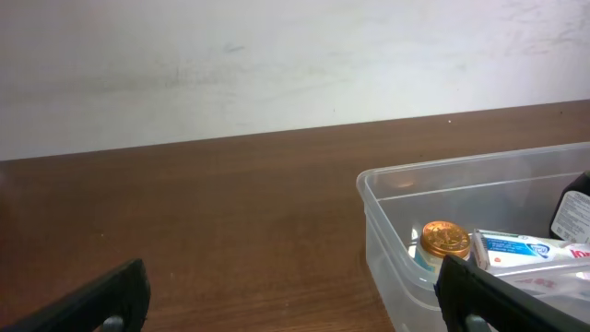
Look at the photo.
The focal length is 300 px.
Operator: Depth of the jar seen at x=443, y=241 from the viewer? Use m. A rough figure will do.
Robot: 0.26 m.
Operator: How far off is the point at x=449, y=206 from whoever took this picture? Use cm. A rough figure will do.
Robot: 31 cm.
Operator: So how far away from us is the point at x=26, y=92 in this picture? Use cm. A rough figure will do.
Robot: 54 cm.
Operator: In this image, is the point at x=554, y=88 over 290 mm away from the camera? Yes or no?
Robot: Yes.
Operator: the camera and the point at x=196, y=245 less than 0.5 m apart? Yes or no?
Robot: Yes.
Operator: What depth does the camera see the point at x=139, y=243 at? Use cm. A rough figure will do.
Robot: 36 cm.
